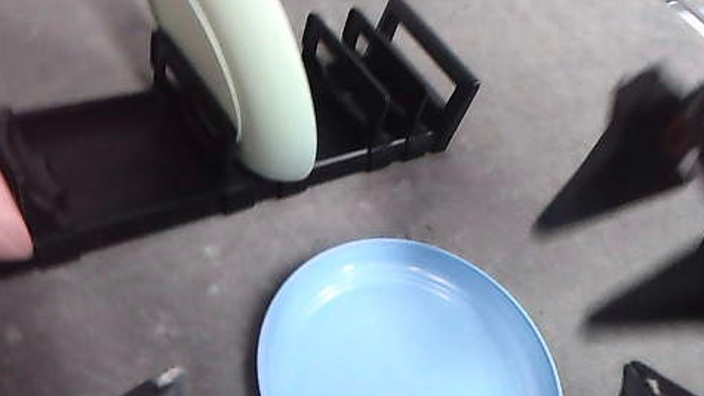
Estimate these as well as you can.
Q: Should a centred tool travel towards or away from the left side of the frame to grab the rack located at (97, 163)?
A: towards
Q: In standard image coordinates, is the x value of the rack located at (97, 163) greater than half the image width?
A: no
